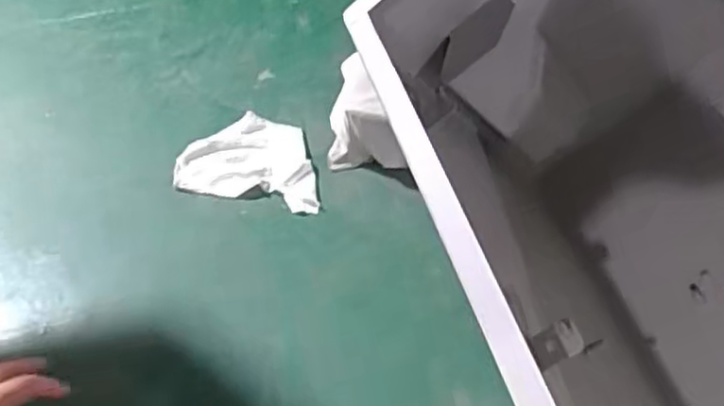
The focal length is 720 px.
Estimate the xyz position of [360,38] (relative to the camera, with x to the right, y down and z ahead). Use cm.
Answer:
(-0.1, -10.5, 45.3)

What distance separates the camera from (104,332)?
1243 mm

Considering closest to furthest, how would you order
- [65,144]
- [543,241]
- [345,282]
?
[543,241]
[345,282]
[65,144]

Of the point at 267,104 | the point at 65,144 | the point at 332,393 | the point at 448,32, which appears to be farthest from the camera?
the point at 267,104

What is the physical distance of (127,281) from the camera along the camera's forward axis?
130.8 cm

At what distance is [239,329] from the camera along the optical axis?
1266 millimetres

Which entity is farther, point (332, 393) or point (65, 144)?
point (65, 144)

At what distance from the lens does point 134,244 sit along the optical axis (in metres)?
1.357

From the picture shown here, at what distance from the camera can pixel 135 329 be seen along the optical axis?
1252mm

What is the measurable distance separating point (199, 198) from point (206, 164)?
77 millimetres

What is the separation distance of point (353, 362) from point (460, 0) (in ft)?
2.689

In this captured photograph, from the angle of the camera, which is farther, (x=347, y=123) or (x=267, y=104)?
(x=267, y=104)

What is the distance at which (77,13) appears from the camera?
1.778m

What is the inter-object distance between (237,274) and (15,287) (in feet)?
1.284

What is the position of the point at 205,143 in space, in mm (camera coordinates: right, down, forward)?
(-326, -125, 1488)

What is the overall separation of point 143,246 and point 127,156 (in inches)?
9.33

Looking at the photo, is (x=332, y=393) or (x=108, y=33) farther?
(x=108, y=33)

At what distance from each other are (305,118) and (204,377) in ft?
2.283

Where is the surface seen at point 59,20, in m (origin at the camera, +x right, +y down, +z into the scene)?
(-0.740, -0.447, 1.746)

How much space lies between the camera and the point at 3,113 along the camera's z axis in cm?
153.6

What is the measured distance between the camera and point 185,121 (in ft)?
5.141

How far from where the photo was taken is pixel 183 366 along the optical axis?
3.979ft

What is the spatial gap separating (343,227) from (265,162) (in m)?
0.230
